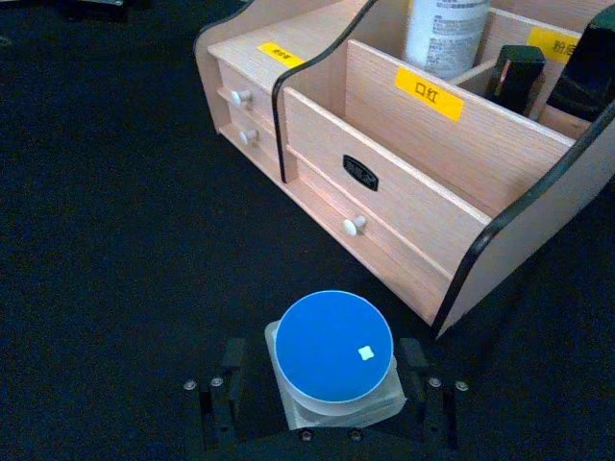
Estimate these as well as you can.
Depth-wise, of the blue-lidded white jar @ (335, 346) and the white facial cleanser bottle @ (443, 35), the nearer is the blue-lidded white jar.
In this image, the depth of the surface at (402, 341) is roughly seventeen centimetres.
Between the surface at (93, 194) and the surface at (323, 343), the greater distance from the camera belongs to the surface at (93, 194).
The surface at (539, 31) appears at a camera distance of twenty-two centimetres.
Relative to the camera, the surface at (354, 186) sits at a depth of twenty-four centimetres.
